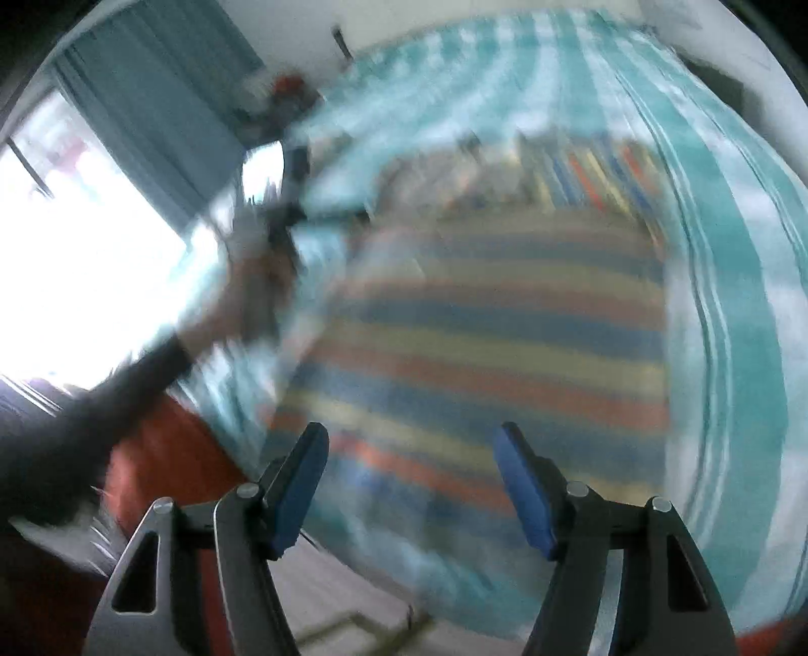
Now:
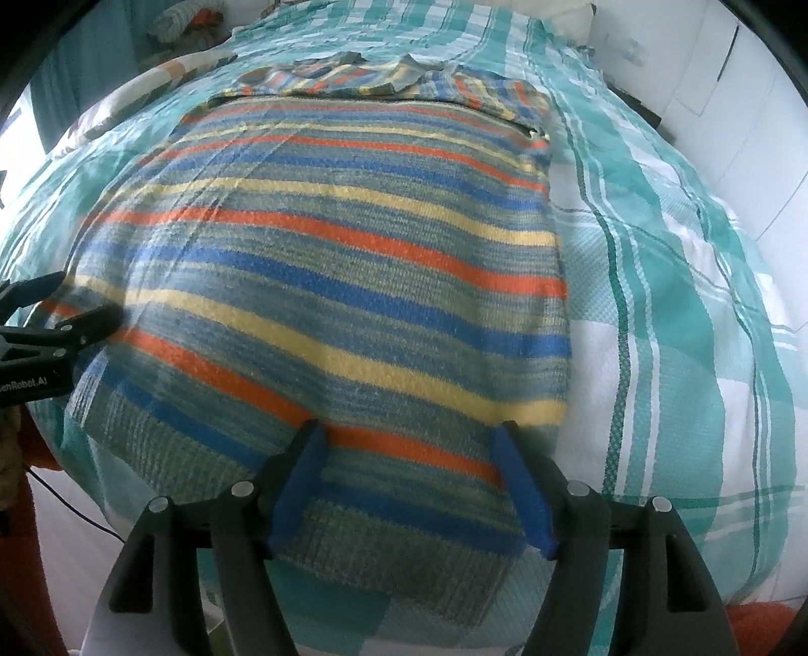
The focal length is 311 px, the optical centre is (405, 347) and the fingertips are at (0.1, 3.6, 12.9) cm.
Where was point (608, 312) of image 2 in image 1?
[695, 430]
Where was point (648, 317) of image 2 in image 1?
[726, 428]
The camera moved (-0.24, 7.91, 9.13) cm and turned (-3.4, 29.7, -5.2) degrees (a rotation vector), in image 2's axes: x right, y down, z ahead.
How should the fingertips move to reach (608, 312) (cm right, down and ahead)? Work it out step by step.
Match in image 1: (695, 430)
Lens distortion: too large to triangulate
Estimated depth ≈ 13.7 cm
Right of the camera ≈ 10.6 cm
Down from the camera ≈ -1.8 cm
From the fingertips = (right, down, depth) - fingertips = (10.6, -1.8, 13.7) - (0.1, 3.6, 12.9) = (10.5, -5.4, 0.8) cm
Between the fingers? no
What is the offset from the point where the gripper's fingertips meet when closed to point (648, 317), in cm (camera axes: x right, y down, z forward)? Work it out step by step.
Match in image 1: (726, 428)
Lens distortion: too large to triangulate
Estimated depth ≈ 14.0 cm
Right of the camera ≈ 14.1 cm
Down from the camera ≈ -1.8 cm
From the fingertips = (right, down, depth) - fingertips = (14.1, -1.8, 14.0) - (0.1, 3.6, 12.9) = (14.0, -5.4, 1.1) cm
Between the fingers? no
